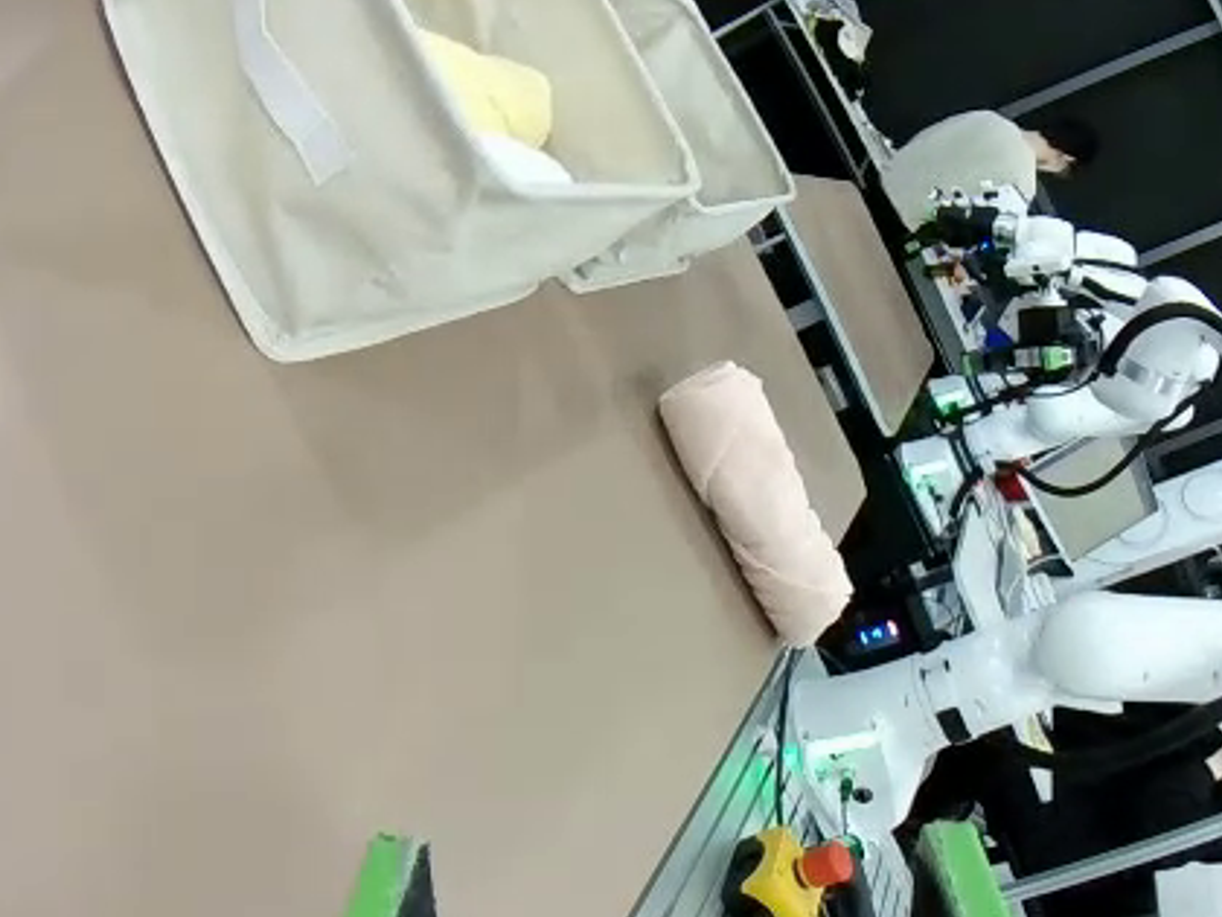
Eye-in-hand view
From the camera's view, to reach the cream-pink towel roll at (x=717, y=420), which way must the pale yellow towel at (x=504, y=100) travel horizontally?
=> right
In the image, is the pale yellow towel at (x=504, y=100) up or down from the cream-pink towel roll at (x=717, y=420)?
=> up
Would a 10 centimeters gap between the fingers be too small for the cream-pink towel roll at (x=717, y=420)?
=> nope
